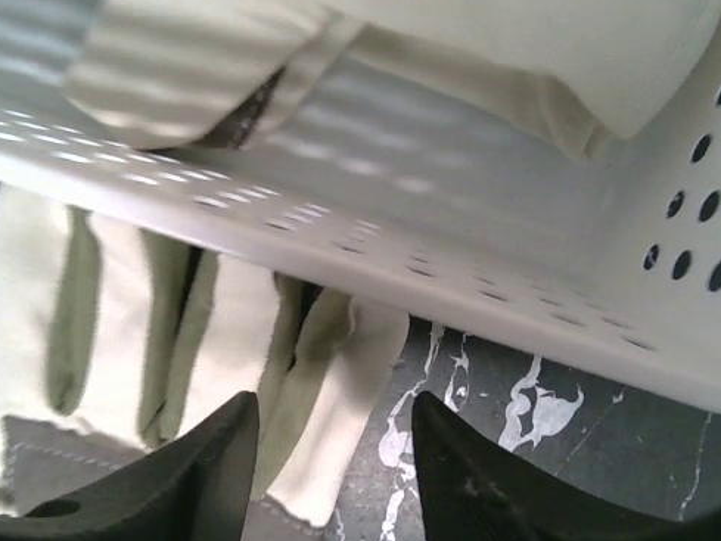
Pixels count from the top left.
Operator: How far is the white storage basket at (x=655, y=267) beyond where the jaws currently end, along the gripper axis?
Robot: 3.1 cm.
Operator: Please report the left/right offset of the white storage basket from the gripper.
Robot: 8.5 cm right.
